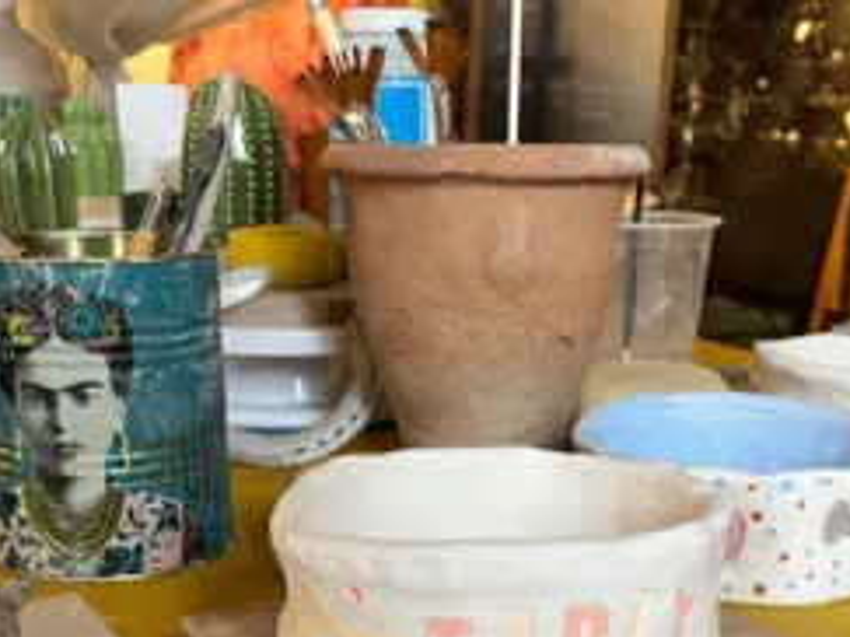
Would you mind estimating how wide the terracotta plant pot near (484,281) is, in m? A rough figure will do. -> About 0.13 m.
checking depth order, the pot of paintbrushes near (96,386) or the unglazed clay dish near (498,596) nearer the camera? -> That's the unglazed clay dish.
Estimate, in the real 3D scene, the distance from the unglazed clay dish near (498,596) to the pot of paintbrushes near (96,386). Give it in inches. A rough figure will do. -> roughly 9 in
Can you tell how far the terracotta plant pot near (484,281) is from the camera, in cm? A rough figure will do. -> I'd estimate 83 cm.
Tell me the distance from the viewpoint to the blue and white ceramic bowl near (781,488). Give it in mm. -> Roughly 766 mm from the viewpoint.
